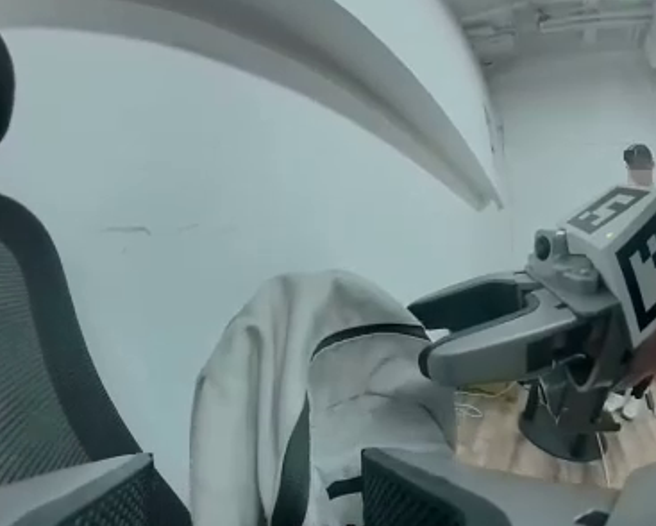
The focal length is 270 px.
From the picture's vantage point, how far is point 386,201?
912mm

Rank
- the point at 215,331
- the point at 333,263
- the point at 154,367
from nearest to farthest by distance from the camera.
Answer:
the point at 154,367, the point at 215,331, the point at 333,263

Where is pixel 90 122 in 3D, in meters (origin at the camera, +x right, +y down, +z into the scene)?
(-0.317, -0.225, 0.285)

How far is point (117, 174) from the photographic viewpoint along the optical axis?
12.55 inches

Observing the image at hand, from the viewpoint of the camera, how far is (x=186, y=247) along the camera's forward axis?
0.404 m

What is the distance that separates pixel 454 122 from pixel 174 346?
1.281 metres

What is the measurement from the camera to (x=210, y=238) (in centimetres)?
43.8

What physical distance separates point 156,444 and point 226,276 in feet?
1.092

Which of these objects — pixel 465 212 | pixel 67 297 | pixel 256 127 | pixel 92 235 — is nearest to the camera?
pixel 67 297

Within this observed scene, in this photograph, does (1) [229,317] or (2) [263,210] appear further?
(2) [263,210]

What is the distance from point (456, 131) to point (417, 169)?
0.827 ft

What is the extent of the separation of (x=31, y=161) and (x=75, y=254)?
0.146 meters

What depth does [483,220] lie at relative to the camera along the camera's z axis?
2.322 metres

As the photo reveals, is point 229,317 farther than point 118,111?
Yes

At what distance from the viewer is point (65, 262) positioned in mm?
258

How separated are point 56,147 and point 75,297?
0.216 metres

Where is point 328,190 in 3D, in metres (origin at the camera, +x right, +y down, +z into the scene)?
(0.003, -0.178, 0.681)

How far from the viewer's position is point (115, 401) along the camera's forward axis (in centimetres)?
28.9

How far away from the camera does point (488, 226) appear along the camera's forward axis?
2.546 m

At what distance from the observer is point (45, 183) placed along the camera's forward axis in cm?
23.9

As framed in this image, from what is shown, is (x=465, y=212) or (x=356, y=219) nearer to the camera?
(x=356, y=219)

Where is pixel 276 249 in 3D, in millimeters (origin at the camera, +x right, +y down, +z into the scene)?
(-104, -29, 552)

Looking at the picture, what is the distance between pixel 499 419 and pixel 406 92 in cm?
175.7
